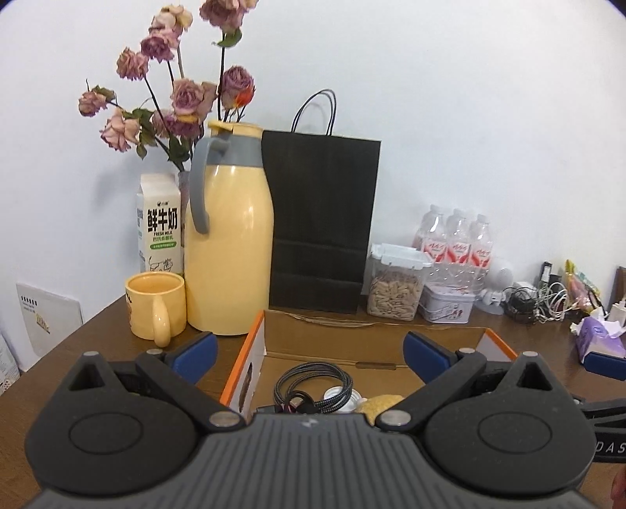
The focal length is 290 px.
deeper object, the yellow thermos jug located at (x=229, y=234) vs the black paper bag located at (x=321, y=219) = the black paper bag
distance camera to the seed jar located at (x=395, y=285) = 53.5 centimetres
proximity winner point (x=197, y=400) vs the open cardboard box located at (x=352, y=334) = point (x=197, y=400)
